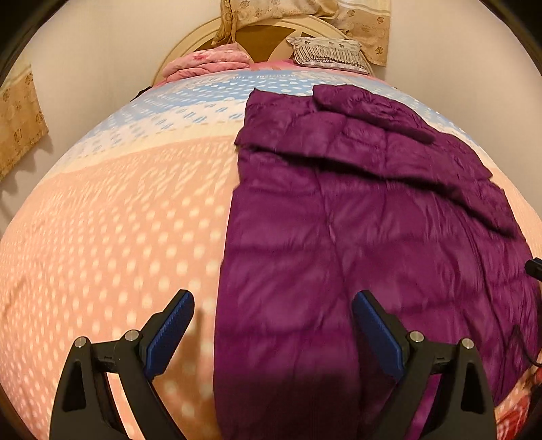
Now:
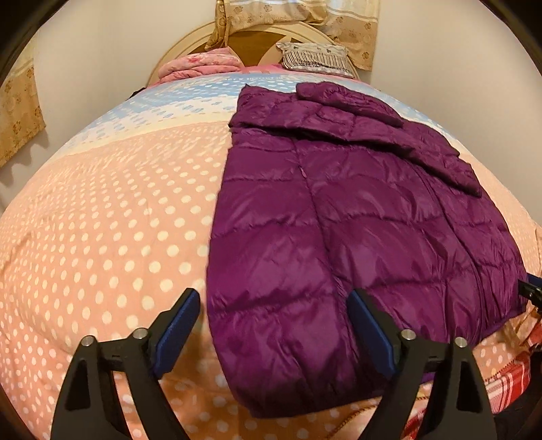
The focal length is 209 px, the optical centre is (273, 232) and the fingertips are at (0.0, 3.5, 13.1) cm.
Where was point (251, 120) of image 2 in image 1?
[262, 141]
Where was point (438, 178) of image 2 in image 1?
[478, 221]
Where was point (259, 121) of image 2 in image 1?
[273, 144]
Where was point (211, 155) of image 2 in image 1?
[212, 193]
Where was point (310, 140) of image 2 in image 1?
[337, 173]
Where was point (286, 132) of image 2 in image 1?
[307, 160]
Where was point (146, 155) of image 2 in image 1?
[138, 186]
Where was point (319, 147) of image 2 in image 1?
[350, 186]
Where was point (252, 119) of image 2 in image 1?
[263, 141]
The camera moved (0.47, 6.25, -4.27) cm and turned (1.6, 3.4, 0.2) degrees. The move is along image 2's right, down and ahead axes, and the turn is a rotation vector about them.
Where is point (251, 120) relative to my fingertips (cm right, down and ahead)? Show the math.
Same point in image 1: (262, 141)
Lens distortion: too large to triangulate
Depth by eye ≈ 24.3 cm
Right of the camera ≈ -2.8 cm
Down from the camera ≈ -14.7 cm
From the fingertips = (right, down, depth) - fingertips = (-2.8, -14.7, 24.3) - (0.0, 3.5, 13.1) = (-2.8, -18.2, 11.2) cm
If I closed now, would that point be between the fingertips? no
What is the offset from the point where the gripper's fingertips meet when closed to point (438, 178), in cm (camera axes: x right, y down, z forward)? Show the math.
Same point in image 1: (478, 221)
Lens distortion: too large to triangulate
Depth by eye ≈ 21.1 cm
Right of the camera ≈ 22.7 cm
Down from the camera ≈ -7.4 cm
From the fingertips = (right, down, depth) - fingertips = (22.7, -7.4, 21.1) - (0.0, 3.5, 13.1) = (22.7, -10.9, 8.0) cm
If I closed now, would that point be between the fingertips? no
